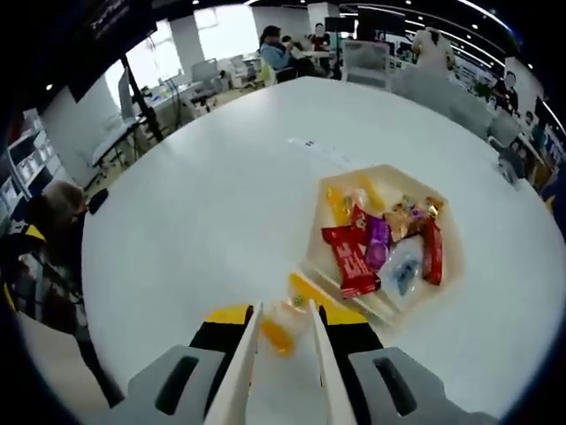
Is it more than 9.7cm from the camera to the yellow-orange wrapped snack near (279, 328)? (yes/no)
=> Yes
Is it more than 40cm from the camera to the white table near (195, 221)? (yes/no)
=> No
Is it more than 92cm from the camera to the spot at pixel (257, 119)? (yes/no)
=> No
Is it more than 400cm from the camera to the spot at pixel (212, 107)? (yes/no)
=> No
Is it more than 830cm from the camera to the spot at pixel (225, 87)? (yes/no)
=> No
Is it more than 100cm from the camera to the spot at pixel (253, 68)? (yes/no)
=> Yes
